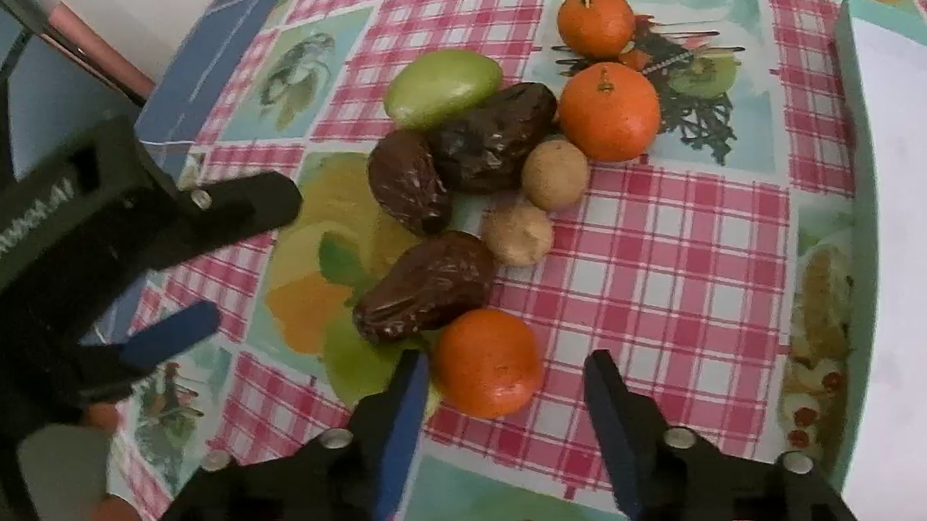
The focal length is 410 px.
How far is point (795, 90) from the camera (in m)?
0.14
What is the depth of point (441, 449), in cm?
14.5
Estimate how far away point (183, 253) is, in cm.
7.9
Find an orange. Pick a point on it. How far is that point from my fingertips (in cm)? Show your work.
Where the fingertips would meet: pixel (505, 368), depth ≈ 12.9 cm
Orange: pixel (487, 361), depth ≈ 12.1 cm
Forward = object depth - fingertip depth = 12.1 - 12.9 = -0.8 cm
Right of the fingertips ≈ -0.5 cm
Down from the fingertips ≈ -0.5 cm
Straight-line distance = √(forward² + right² + down²) = √((-0.8)² + (-0.5)² + (-0.5)²) = 1.1 cm
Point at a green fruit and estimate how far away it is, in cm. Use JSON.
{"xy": [438, 84], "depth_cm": 16.0}
